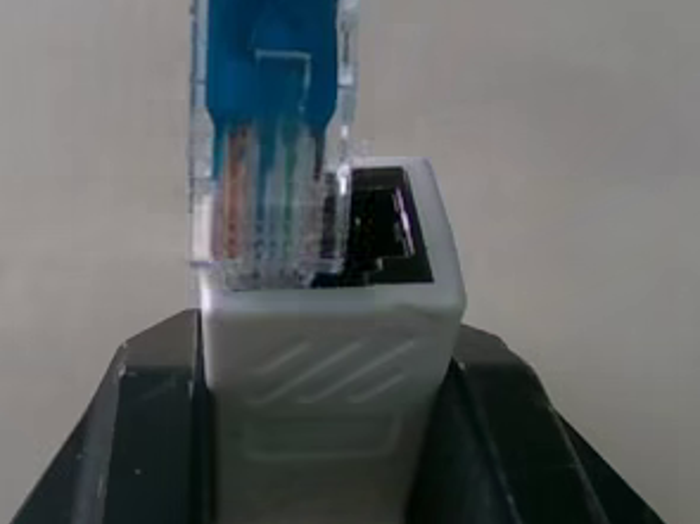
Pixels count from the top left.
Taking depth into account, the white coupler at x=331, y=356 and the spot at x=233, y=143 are 2cm apart.
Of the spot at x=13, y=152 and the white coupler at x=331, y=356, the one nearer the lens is the white coupler at x=331, y=356.
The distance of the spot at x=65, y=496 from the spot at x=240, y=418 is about 2cm.
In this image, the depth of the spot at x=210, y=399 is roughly 8cm.
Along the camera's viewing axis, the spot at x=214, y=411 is 8cm out.
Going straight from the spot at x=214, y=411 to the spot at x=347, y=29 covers 3cm.
